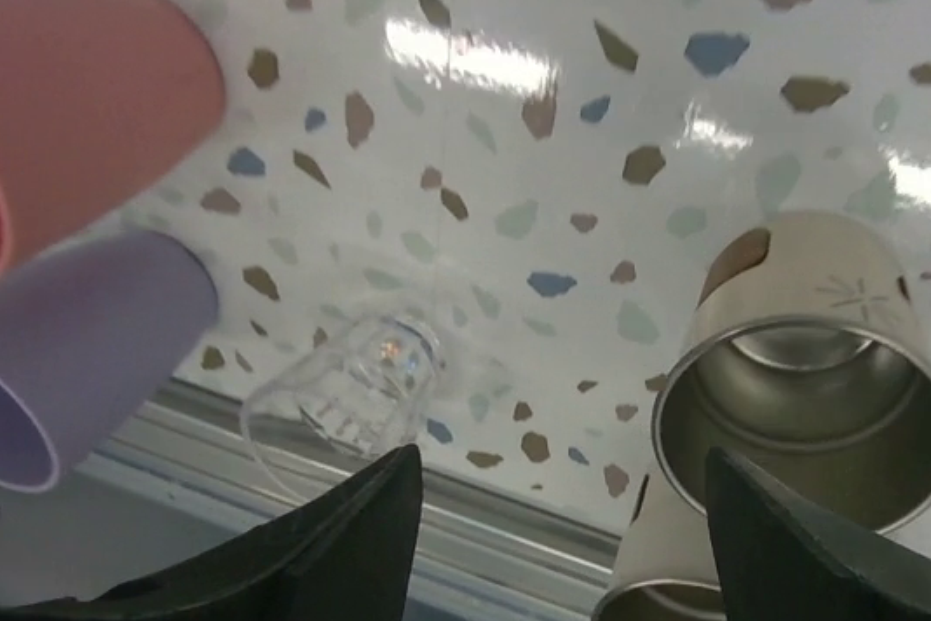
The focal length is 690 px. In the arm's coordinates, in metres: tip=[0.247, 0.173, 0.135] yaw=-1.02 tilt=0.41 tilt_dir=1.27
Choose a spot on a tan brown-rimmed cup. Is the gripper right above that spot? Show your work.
Tan brown-rimmed cup: at (808, 377)
Spot straight below the gripper: (660, 250)
Offset right in the picture: about 0.059 m
Offset up in the picture: about -0.042 m
Picture right, in the arm's axes = (cos(yaw), sin(yaw)) = (cos(-1.02), sin(-1.02)) = (0.523, -0.852)
Picture up, in the arm's axes = (-sin(yaw), cos(yaw)) = (0.852, 0.523)
Move = offset right * picture right + offset up * picture up = 0.059 * (0.523, -0.852) + (-0.042) * (0.852, 0.523) = (-0.005, -0.072) m
Target = tip + move = (0.247, 0.173) + (-0.005, -0.072) = (0.242, 0.101) m
Distance to move = sqrt((-0.005)^2 + (-0.072)^2) = 0.072 m
Lined up (within 0.02 m)? 0.072 >= 0.02, so no
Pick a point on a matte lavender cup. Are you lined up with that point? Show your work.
Matte lavender cup: at (98, 318)
Spot straight below the gripper: (660, 250)
Offset right in the picture: about -0.210 m
Offset up in the picture: about -0.027 m
Picture right, in the arm's axes = (cos(yaw), sin(yaw)) = (cos(-1.02), sin(-1.02)) = (0.523, -0.852)
Picture up, in the arm's axes = (-sin(yaw), cos(yaw)) = (0.852, 0.523)
Move = offset right * picture right + offset up * picture up = -0.210 * (0.523, -0.852) + (-0.027) * (0.852, 0.523) = (-0.133, 0.165) m
Target = tip + move = (0.247, 0.173) + (-0.133, 0.165) = (0.114, 0.338) m
Distance to move = sqrt((-0.133)^2 + 0.165^2) = 0.212 m
Lined up (within 0.02 m)? 0.212 >= 0.02, so no
